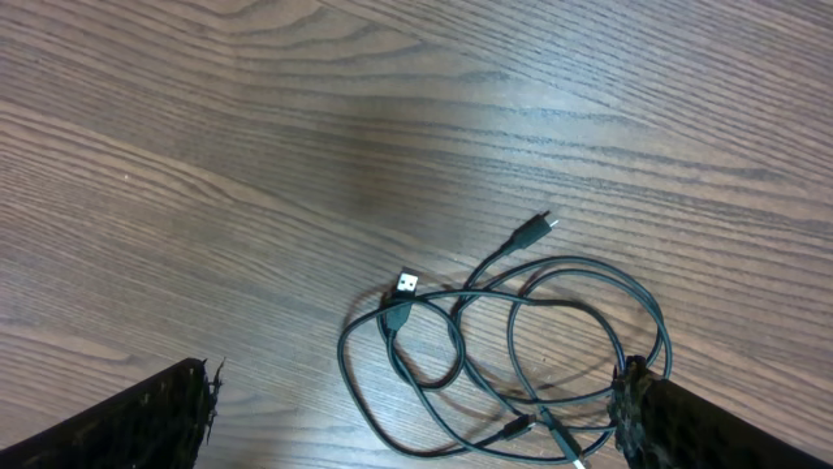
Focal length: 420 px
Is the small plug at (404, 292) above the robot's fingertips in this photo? yes
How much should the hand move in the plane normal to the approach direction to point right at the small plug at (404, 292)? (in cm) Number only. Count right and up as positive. (-0.9, -9.4)
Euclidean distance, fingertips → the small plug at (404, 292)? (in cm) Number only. 20.1
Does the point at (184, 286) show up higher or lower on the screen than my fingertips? higher
